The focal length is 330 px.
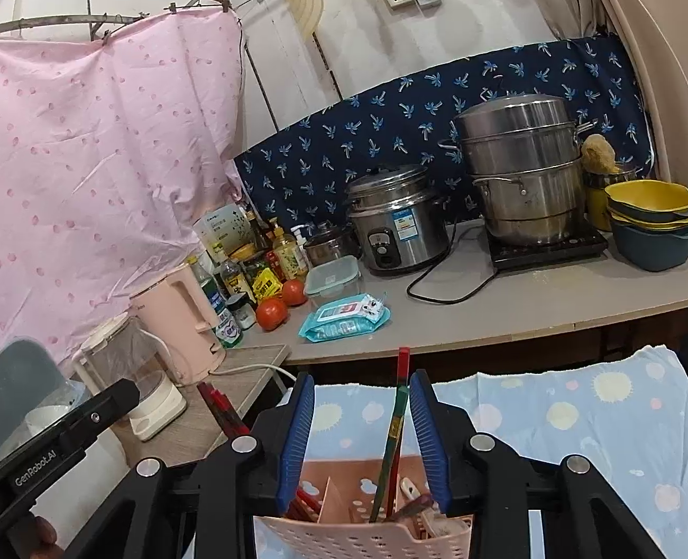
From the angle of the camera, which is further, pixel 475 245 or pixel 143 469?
pixel 475 245

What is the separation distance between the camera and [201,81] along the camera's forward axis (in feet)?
3.123

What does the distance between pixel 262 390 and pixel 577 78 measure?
1.185 metres

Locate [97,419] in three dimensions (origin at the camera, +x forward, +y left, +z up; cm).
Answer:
(13.6, 14.4, -7.7)

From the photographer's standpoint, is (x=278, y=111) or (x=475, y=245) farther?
(x=278, y=111)

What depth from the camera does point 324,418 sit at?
0.493 metres

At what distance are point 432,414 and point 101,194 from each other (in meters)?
0.931

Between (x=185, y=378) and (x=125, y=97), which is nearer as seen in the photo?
(x=185, y=378)

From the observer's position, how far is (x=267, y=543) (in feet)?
0.982

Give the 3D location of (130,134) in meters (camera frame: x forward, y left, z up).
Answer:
(0.795, 0.670, 0.463)

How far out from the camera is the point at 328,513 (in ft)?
0.744

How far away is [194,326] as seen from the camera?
0.668 m

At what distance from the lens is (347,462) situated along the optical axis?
0.243m

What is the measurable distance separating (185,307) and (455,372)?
57.2 centimetres

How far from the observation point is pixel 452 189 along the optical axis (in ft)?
3.260

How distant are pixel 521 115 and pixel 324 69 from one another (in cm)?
79.6

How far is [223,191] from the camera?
1157 millimetres

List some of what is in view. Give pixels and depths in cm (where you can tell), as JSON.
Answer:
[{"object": "basket", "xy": [359, 540], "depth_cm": 18.9}, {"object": "spoon", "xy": [415, 503]}]
